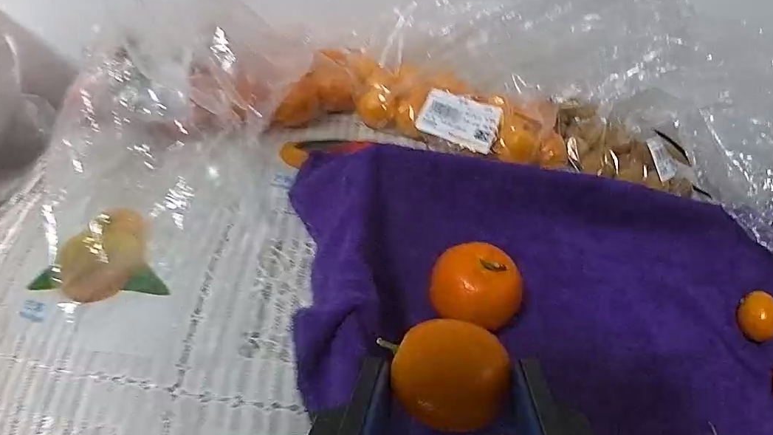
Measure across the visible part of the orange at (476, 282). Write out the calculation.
True size ≈ 4.2 cm
Endpoints: (432, 270), (522, 296)
Apparent size = √((522 - 432)² + (296 - 270)²) = 94 px
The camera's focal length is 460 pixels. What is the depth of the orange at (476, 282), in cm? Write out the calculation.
Distance from the camera = focal length × true size / apparent size = 460 × 4.2 / 94 = 20.6 cm
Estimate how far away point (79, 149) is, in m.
0.180
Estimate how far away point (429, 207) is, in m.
0.256
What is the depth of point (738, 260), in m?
0.308
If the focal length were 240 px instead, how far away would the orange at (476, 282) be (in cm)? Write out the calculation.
Distance from the camera = focal length × true size / apparent size = 240 × 4.2 / 94 = 10.7 cm
